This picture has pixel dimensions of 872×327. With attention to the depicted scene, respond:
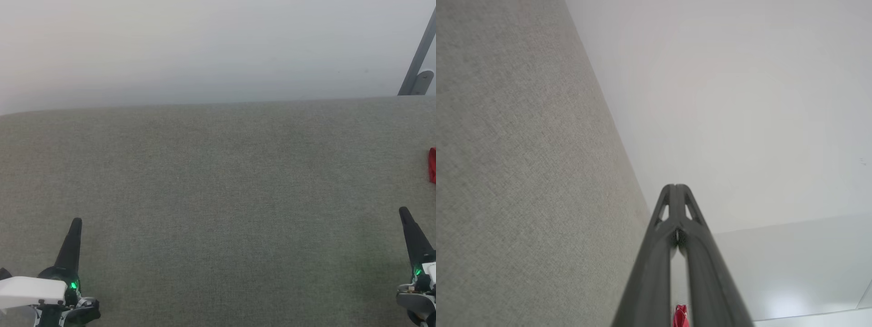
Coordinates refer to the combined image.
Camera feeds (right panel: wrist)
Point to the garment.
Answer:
(680, 316)

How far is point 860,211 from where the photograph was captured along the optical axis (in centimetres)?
60.3

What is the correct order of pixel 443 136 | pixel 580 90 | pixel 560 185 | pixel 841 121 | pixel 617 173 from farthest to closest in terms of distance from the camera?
pixel 841 121 > pixel 617 173 > pixel 580 90 > pixel 560 185 > pixel 443 136

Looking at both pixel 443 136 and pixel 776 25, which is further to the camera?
pixel 776 25

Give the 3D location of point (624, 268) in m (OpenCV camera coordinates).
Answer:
(-0.043, 0.155, 0.340)

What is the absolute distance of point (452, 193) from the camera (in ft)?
0.472

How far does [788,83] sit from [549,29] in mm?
453

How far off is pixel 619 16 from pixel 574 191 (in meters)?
0.393

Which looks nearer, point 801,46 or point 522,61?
point 522,61

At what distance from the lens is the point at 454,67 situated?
0.154 m

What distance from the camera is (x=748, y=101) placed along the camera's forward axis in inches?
19.77

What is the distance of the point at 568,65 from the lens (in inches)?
11.67

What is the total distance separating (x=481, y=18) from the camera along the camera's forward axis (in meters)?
0.179

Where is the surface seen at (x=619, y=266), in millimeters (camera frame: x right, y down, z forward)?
(-48, 145, 324)

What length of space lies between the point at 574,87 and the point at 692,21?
29.6 cm

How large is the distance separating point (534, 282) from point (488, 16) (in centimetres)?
22.3

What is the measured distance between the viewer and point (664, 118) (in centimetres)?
56.6

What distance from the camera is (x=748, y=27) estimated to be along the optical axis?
1.372 ft
